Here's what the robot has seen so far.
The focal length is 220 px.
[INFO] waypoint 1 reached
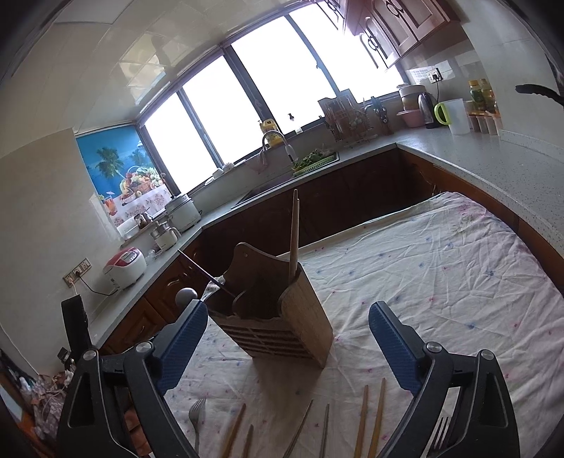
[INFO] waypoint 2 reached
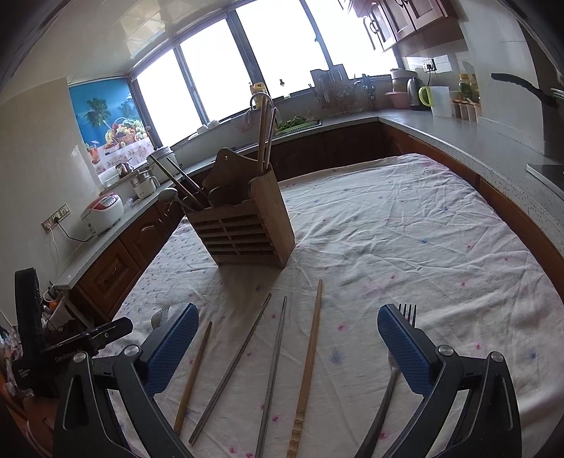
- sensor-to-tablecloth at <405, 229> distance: 0.30 m
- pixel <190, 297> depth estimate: 0.34 m
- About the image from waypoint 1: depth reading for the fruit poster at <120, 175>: 1.58 m
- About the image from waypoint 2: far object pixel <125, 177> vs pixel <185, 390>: pixel <125, 177>
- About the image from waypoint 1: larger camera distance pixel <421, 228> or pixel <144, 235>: pixel <144, 235>
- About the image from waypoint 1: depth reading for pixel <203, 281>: 1.41 m
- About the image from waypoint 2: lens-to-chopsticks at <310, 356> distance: 0.20 m
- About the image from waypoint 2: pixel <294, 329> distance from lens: 0.23 m
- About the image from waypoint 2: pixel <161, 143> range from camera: 2.03 m
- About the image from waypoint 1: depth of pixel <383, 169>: 1.09 m
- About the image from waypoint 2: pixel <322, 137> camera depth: 1.17 m
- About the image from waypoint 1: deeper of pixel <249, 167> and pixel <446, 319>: pixel <249, 167>
